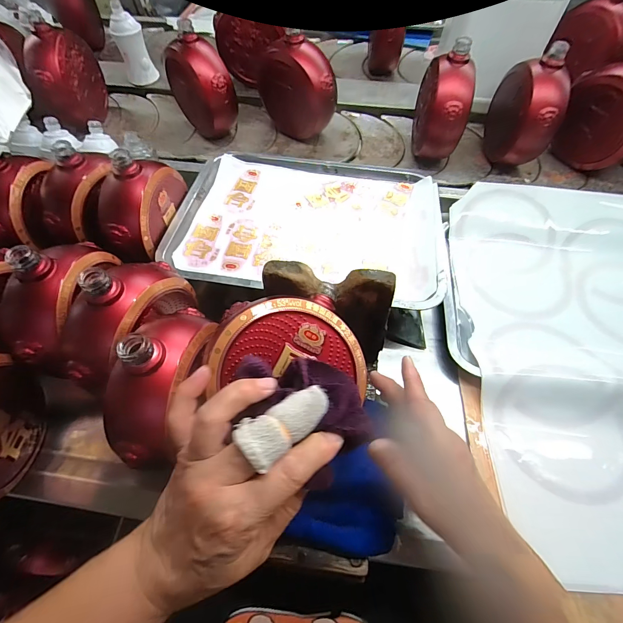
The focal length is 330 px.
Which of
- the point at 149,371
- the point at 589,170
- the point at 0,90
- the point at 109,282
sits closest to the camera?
the point at 149,371

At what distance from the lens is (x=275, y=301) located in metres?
0.276

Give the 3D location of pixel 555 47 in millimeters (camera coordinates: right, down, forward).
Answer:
(346, -374, 475)

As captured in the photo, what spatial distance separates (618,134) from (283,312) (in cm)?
59.1

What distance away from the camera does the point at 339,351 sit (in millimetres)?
280

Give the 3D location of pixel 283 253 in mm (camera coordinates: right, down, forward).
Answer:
(-36, -75, 432)

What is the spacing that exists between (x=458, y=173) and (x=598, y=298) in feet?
0.915

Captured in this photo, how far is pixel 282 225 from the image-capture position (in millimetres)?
465

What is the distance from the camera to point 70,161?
1.279 ft

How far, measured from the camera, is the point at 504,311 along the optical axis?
17.18 inches

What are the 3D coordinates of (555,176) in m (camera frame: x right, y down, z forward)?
(0.414, -0.228, 0.567)

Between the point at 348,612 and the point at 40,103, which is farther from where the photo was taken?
the point at 40,103

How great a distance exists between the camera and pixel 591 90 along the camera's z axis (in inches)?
19.87

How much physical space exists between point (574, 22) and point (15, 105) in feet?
3.330

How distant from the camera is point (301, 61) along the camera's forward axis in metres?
0.497

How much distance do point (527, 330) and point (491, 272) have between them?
0.338 ft

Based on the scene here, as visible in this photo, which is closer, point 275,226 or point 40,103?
point 275,226

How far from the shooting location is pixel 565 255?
490mm

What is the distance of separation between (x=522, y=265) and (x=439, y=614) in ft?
1.412

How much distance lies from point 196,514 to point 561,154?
73.6cm

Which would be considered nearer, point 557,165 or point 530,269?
point 530,269

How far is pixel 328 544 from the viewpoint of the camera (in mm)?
268

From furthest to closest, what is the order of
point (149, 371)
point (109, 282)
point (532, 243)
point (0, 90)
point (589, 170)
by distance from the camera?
1. point (589, 170)
2. point (532, 243)
3. point (0, 90)
4. point (109, 282)
5. point (149, 371)
